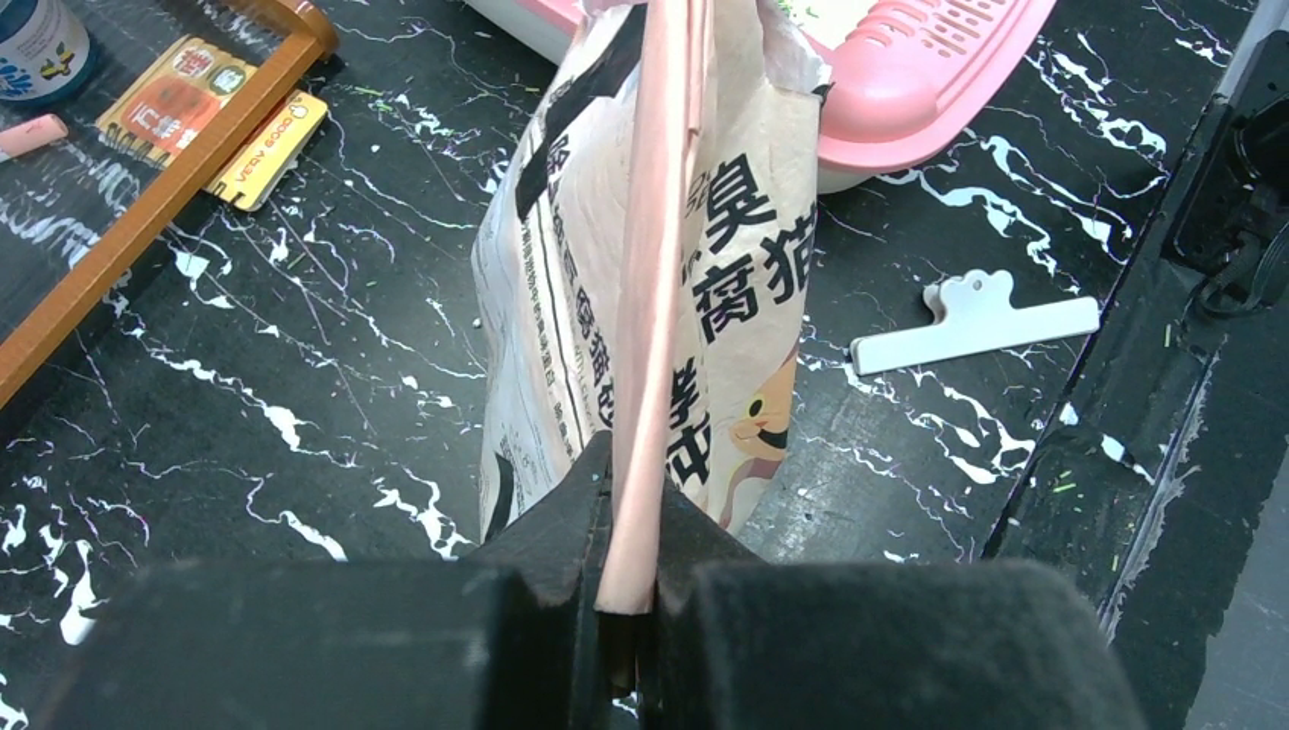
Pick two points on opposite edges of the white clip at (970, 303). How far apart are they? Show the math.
Physical span ≈ 4.5 cm
Opposite edges: (965, 274), (979, 352)
Span in the image = √((979 - 965)² + (352 - 274)²) = 79 px
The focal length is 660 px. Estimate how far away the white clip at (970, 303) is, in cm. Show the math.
Distance from the camera = focal length × physical span / span in the image = 660 × 4.5 / 79 = 37.6 cm
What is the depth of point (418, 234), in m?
0.38
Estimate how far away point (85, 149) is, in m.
0.38
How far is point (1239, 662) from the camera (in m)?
0.34
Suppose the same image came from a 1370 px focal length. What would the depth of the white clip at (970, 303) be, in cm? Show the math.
Distance from the camera = focal length × physical span / span in the image = 1370 × 4.5 / 79 = 78.0 cm
